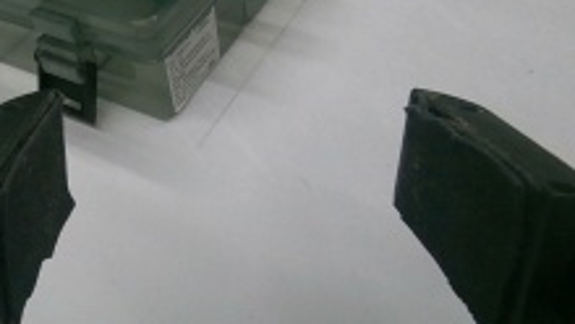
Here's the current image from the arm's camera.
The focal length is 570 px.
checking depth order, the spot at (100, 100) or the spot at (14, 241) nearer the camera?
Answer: spot at (14, 241)
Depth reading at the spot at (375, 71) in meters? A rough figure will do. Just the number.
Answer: 0.23
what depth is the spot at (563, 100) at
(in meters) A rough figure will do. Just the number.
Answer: 0.22
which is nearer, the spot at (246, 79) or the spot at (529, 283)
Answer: spot at (529, 283)
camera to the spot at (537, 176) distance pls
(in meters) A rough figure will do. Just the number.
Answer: 0.08
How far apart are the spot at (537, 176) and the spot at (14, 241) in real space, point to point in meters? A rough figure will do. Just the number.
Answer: 0.07
